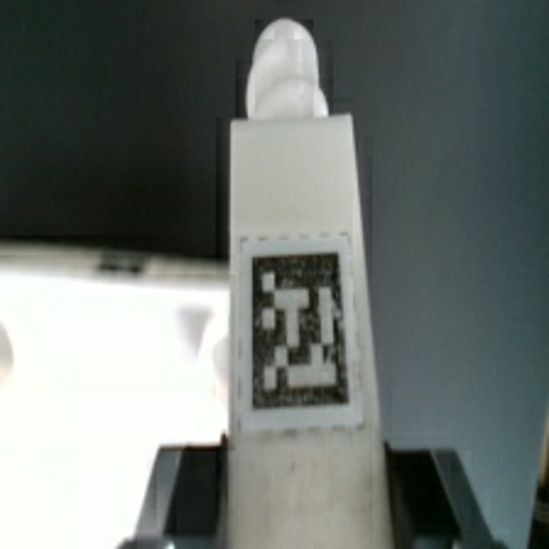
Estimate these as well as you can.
the point at (430, 180) distance from lens: 22.1 cm
depth reading for the point at (515, 79): 21.9 cm
the point at (400, 45) distance to camera: 21.0 cm
